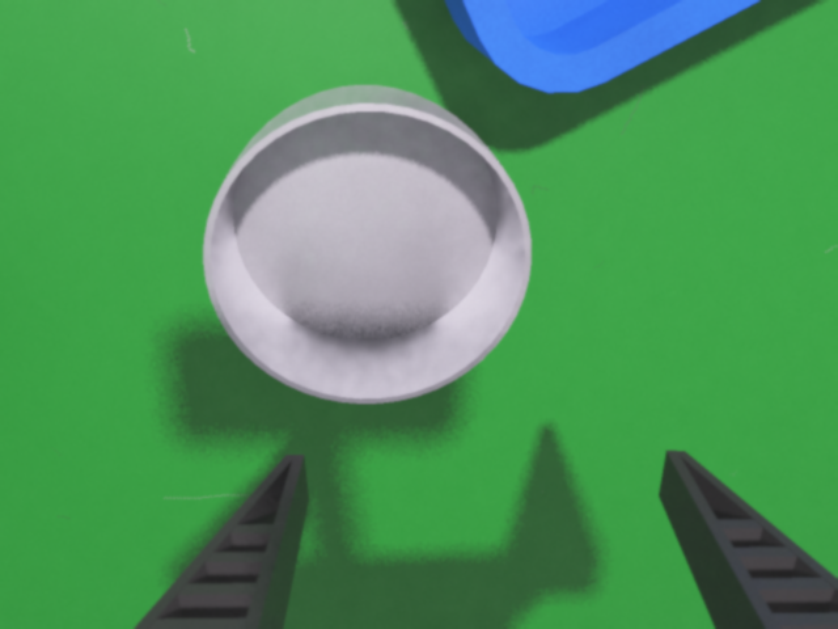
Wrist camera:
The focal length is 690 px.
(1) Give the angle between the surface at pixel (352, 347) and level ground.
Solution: About 84 degrees.
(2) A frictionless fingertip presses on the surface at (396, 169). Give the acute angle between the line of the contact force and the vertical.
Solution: About 0 degrees.
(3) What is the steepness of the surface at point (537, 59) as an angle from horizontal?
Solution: About 0 degrees.
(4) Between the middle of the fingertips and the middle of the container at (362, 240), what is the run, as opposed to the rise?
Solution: About 32 millimeters.
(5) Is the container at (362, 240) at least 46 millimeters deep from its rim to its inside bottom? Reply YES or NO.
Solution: NO.
